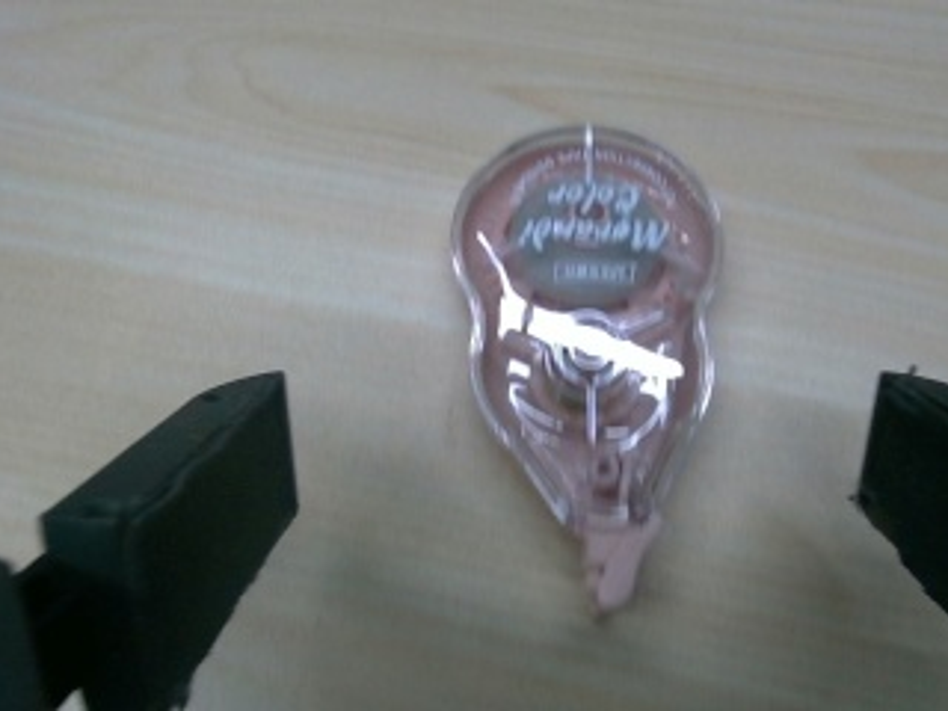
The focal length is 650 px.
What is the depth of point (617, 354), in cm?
10.8
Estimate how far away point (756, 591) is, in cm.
10.4
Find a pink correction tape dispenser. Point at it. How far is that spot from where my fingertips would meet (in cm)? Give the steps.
Where the fingertips would meet: pixel (571, 392), depth ≈ 11.2 cm
Pink correction tape dispenser: pixel (585, 229), depth ≈ 11.7 cm
Ahead = object depth − fingertip depth = 11.7 − 11.2 = 0.5 cm
Right of the fingertips ≈ 0.3 cm
Down from the fingertips ≈ -2.9 cm
Total distance = √(ahead² + right² + down²) = √(0.5² + 0.3² + (-2.9)²) = 3.0 cm
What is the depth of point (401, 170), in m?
0.15
